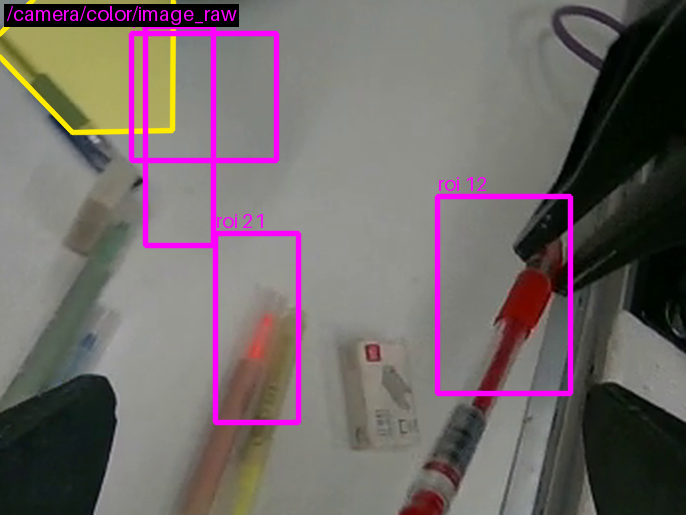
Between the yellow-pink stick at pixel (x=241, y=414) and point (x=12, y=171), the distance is 14.5 centimetres.
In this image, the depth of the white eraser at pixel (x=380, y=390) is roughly 37.6 centimetres.
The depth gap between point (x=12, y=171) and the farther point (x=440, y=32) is 17.0 centimetres.
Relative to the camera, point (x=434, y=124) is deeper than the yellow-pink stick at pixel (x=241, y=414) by 13.4 centimetres.
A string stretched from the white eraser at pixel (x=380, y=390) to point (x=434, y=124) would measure 18.4 centimetres.
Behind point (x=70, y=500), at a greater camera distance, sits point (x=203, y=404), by 21.6 centimetres.
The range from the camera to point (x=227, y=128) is 40.6 centimetres.
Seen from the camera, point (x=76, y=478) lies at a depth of 13.4 centimetres.
